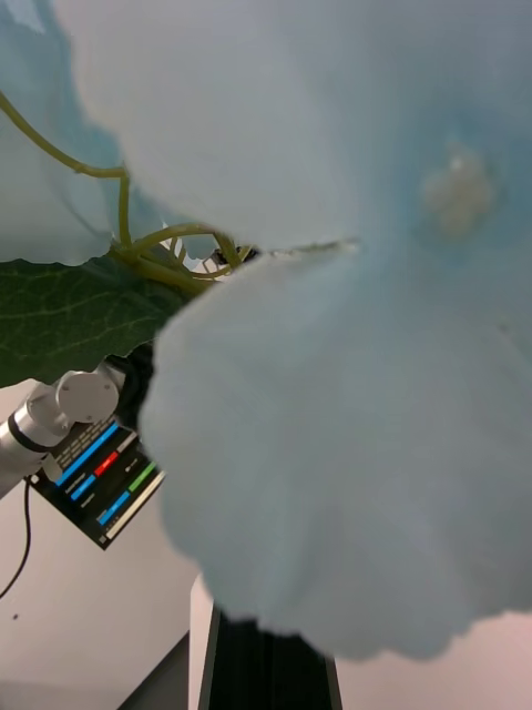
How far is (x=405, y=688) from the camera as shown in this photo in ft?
1.25

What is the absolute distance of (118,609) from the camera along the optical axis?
236.3 cm

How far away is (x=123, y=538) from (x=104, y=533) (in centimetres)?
64.3

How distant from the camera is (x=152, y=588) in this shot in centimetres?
238.8

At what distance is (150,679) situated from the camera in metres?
2.40

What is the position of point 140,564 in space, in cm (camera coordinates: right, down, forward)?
(-65.6, 113.4, 236.5)

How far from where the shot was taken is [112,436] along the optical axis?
1926 millimetres

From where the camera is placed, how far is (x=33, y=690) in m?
2.31

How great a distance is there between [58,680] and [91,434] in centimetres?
151.7

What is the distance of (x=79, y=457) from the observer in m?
1.83

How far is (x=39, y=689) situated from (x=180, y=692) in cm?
84.0

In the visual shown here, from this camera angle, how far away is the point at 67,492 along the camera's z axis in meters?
1.76

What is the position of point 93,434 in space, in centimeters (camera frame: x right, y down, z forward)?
(-72.9, 34.0, 190.1)

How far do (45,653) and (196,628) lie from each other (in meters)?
2.16

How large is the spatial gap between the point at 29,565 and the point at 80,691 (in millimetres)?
775

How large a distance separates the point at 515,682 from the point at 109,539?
67.82 inches

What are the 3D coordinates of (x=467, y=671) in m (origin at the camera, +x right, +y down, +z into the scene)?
(0.168, 0.256, 0.349)

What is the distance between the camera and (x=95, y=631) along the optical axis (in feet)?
7.71
